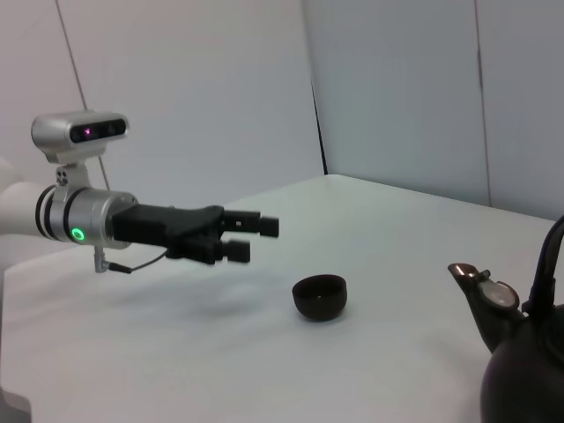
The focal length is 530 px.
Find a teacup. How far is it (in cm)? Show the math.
Position in the image: (320, 297)
Endpoints: (293, 297), (346, 297)
Size in pixels = 346 − 293 = 53 px
True size ≈ 4.8 cm
Depth = focal length × true size ÷ size in pixels = 530 × 4.8 ÷ 53 = 48.0 cm
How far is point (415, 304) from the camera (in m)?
0.491
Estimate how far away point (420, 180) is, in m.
0.841
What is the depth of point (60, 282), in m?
0.708
